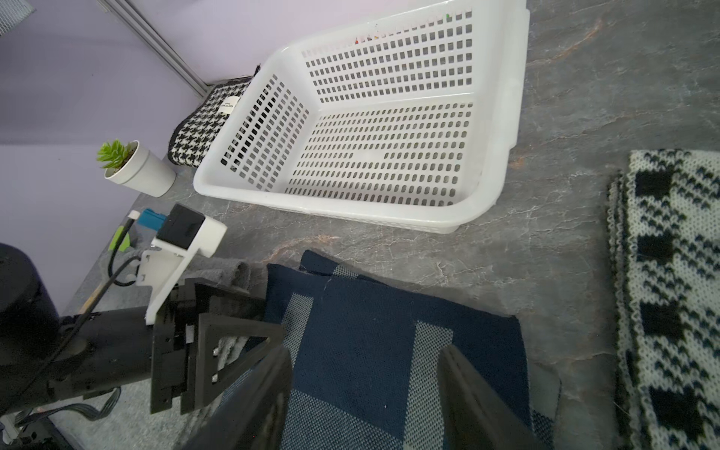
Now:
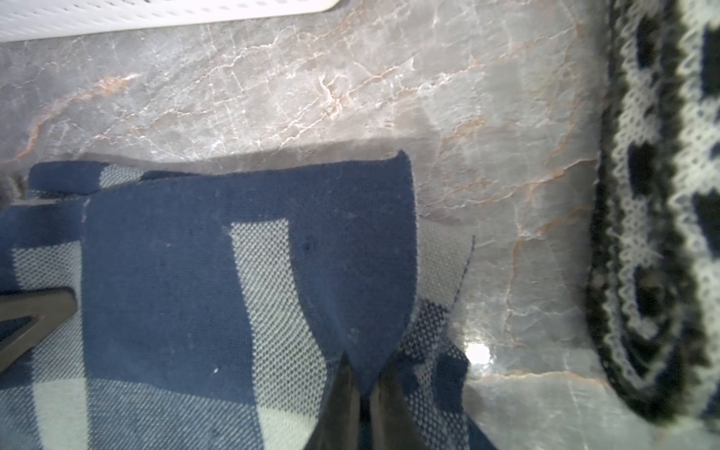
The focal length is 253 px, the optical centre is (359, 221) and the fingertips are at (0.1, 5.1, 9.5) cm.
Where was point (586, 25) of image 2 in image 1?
[598, 272]
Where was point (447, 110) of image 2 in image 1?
[512, 298]
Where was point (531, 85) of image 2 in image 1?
[566, 297]
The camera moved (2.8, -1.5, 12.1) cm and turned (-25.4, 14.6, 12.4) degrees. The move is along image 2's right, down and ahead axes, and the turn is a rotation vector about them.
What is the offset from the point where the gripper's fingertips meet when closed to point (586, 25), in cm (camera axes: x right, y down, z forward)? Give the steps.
Match in image 1: (598, 272)
Lens distortion: small, but non-square pixels can throw off triangulation
Estimated depth ~ 11.4 cm
Right of the camera ~ 10.3 cm
Down from the camera ~ -8.3 cm
From the fingertips = (right, down, depth) - fingertips = (10.3, -8.3, 11.4) - (0.1, 5.1, 9.5) = (10.2, -13.4, 1.9) cm
Is that point where the fingertips would close? no
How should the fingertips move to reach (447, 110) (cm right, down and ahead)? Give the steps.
Match in image 1: (512, 298)
Lens distortion: small, but non-square pixels can throw off triangulation
Estimated depth ~ 12.6 cm
Right of the camera ~ 4.4 cm
Down from the camera ~ -5.2 cm
From the fingertips = (right, down, depth) - fingertips = (4.4, -5.2, 12.6) - (0.1, 5.1, 9.5) = (4.3, -10.3, 3.1) cm
Is that point where the fingertips would close? no
